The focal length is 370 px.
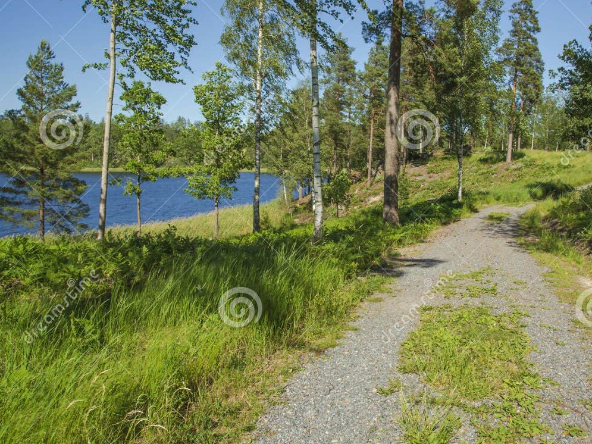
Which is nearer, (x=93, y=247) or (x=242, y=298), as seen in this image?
(x=242, y=298)

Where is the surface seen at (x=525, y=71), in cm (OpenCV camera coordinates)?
(2271, -1482, 3442)

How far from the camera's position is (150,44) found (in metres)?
12.8

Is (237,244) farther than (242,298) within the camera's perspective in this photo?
Yes

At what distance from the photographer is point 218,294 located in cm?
542

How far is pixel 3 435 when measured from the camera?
2.72m

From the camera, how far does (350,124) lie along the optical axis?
1655 inches

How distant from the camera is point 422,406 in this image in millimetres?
3580

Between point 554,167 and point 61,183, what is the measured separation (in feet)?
125

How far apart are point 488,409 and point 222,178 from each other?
17.0m

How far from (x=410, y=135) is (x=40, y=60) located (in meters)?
30.7

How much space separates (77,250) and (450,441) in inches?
244

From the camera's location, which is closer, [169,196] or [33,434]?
[33,434]

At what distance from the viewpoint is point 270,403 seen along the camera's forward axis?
3900 mm

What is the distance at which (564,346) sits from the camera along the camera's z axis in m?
4.66

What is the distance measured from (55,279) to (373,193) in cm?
3360

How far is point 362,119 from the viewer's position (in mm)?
39837

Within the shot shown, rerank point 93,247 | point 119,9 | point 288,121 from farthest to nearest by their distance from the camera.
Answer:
point 288,121
point 119,9
point 93,247

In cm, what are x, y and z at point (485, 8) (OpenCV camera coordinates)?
(830, -925, 1539)

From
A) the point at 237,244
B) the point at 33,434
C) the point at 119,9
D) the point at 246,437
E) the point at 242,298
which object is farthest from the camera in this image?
the point at 119,9

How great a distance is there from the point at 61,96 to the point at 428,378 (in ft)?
90.4

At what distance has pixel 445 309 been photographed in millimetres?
6214

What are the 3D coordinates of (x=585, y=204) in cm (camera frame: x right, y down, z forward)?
(1186, -72, 1389)
